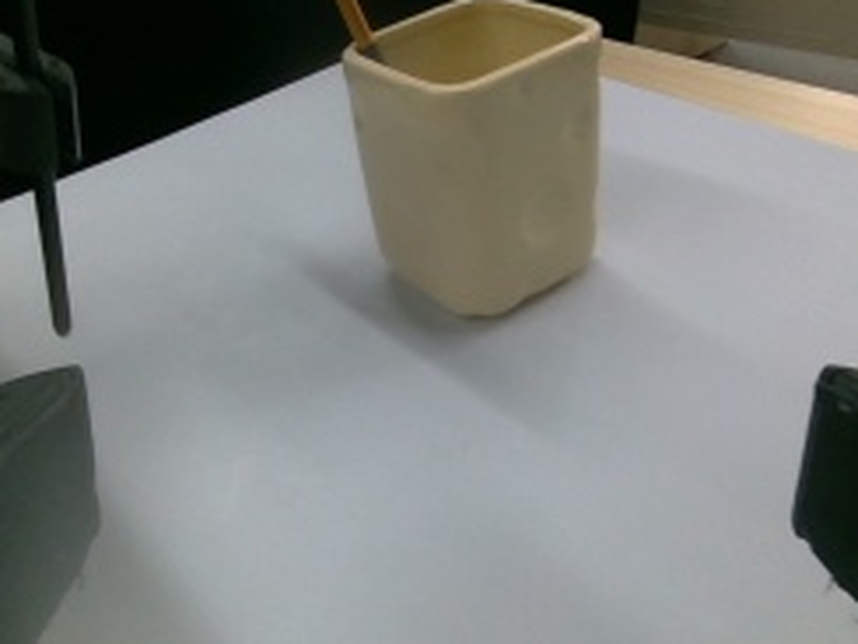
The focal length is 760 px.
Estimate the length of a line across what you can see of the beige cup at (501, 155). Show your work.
Real span ~ 9.6 cm
Edges: (362, 155), (597, 155)
Span in the image = 597 - 362 = 235 px
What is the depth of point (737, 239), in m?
0.348
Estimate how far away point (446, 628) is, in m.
0.229
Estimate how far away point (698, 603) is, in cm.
22.0
